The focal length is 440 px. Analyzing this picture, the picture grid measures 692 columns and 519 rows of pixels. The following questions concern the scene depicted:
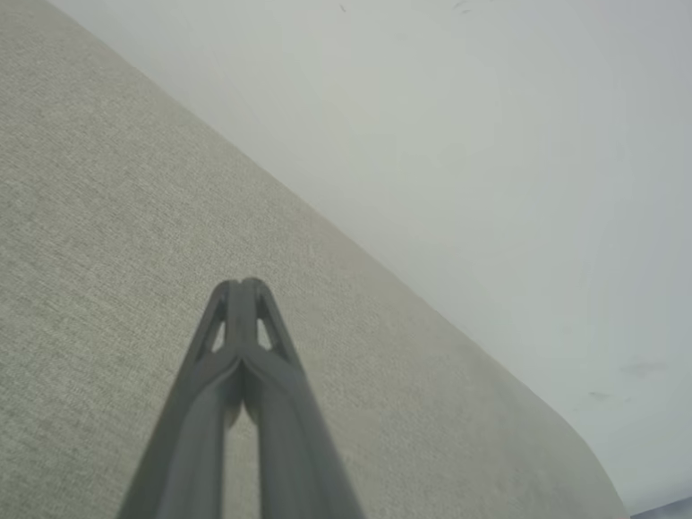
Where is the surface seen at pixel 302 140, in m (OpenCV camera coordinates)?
(-0.062, -0.172, 0.634)

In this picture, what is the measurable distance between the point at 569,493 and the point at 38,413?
1.652 feet

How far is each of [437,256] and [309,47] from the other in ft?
1.240

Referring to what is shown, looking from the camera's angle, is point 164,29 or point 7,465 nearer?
point 7,465

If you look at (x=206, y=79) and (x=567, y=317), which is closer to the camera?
(x=206, y=79)

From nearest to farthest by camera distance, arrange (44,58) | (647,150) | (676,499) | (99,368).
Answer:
(99,368), (44,58), (647,150), (676,499)

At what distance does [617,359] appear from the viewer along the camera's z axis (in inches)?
35.41

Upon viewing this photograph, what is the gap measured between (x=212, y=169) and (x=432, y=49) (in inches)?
14.23

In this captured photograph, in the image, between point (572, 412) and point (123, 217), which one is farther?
point (572, 412)

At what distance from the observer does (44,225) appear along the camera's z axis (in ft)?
0.657

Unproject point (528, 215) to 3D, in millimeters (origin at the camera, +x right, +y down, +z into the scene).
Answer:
(269, -66, 716)

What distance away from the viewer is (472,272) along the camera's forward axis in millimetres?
772

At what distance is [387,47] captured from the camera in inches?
22.55

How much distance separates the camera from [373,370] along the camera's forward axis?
0.341 m

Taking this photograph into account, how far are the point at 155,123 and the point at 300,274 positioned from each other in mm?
172

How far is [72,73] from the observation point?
300 millimetres

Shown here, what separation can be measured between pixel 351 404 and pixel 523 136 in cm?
49.6

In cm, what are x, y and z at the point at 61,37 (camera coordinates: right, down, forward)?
(-23.1, -18.5, 32.4)

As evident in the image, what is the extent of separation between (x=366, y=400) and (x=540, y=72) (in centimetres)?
49.5

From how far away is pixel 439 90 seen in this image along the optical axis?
0.606 metres

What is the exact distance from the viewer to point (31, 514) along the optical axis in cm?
13.7

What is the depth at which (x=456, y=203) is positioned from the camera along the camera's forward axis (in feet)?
2.299

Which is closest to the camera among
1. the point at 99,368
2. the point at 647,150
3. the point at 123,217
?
the point at 99,368
